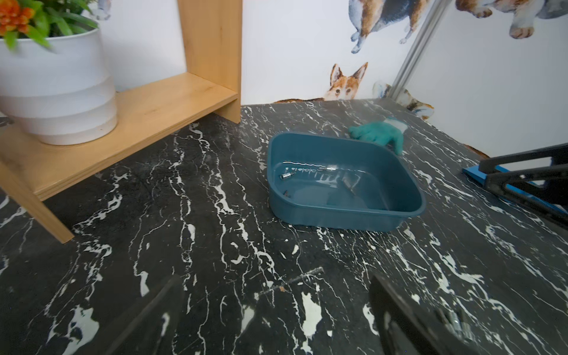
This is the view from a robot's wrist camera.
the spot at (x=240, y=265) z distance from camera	25.7 cm
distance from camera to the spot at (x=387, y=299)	8.1 cm
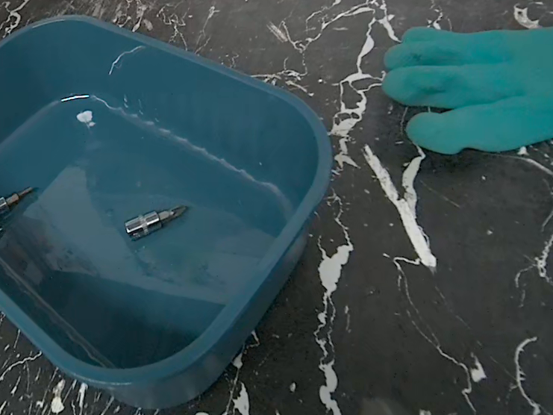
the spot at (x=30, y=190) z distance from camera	31.1 cm
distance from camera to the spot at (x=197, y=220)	29.8 cm
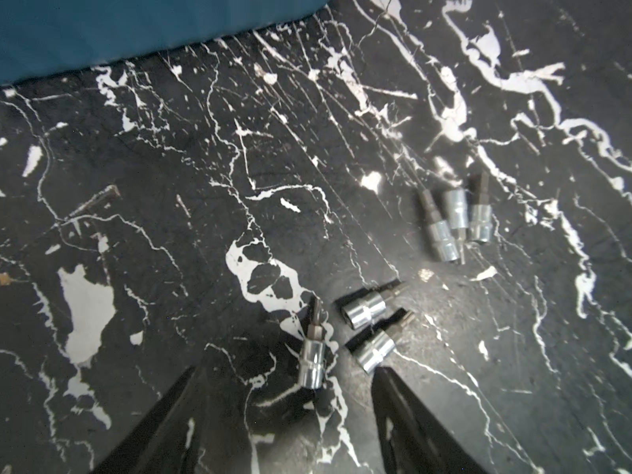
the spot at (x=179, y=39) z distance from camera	12.1 cm
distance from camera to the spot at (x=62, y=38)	10.0 cm
